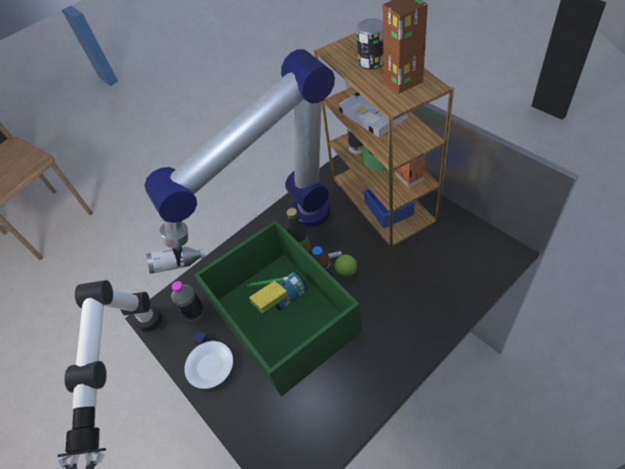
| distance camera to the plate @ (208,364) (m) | 1.43 |
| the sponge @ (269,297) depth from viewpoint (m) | 1.41 |
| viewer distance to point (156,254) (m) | 1.48 |
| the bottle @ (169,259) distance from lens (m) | 1.48 |
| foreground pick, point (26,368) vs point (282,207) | point (282,207) |
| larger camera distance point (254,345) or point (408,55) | point (254,345) |
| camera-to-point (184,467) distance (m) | 2.00 |
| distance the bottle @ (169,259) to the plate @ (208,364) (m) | 0.34 |
